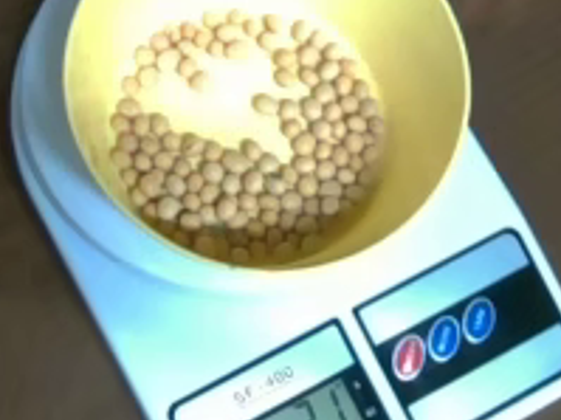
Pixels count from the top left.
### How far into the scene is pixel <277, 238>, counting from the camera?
30.1 centimeters.

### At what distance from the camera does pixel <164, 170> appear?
30.1 centimeters.

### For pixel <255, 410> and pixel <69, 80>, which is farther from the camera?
Pixel <255, 410>.

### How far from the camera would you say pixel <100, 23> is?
28.1 centimeters.

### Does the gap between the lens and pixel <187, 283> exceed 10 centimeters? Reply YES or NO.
YES.

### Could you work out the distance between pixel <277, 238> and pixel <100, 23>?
8.7 centimeters.

